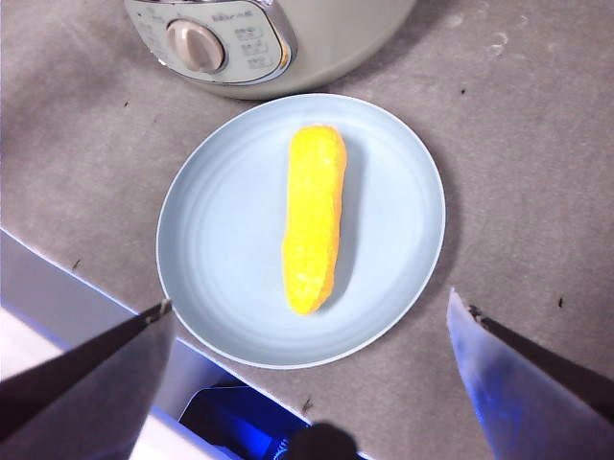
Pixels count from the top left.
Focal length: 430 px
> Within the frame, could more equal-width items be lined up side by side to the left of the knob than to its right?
no
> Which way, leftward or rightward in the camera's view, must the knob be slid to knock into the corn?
rightward
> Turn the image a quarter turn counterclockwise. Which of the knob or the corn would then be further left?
the knob
